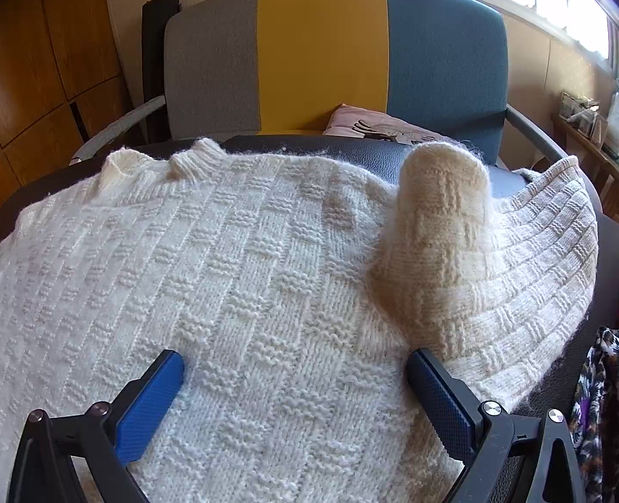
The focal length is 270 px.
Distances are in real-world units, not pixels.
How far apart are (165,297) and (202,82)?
2.955 ft

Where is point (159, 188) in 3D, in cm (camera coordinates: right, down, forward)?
(-12.3, -5.5, 19.5)

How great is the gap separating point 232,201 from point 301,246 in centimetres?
6.2

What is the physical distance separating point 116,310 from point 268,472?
0.12 meters

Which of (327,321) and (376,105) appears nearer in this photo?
(327,321)

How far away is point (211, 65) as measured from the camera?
27.32 inches

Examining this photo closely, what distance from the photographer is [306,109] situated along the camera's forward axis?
2.442 feet

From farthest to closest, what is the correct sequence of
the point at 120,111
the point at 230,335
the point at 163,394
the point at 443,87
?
the point at 120,111 → the point at 443,87 → the point at 230,335 → the point at 163,394

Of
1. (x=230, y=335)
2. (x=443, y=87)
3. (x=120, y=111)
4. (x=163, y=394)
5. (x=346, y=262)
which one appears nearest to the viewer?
(x=163, y=394)

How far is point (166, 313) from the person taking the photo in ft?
0.40

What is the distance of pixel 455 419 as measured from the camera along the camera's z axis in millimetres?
67

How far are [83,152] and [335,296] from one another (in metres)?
0.80

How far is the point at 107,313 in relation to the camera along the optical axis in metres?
0.12

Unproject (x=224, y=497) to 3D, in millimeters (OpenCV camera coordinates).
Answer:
(-32, 95, 68)

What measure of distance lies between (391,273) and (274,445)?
0.10 m

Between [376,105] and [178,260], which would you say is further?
[376,105]

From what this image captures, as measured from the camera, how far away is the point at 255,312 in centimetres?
12.2

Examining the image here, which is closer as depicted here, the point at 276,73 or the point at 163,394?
the point at 163,394

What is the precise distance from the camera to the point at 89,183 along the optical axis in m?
0.22

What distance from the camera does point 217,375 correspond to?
10.4 cm

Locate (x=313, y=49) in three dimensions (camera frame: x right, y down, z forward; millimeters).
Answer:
(20, -593, 623)

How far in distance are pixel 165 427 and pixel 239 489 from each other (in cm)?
4.1

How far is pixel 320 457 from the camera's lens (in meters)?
0.08
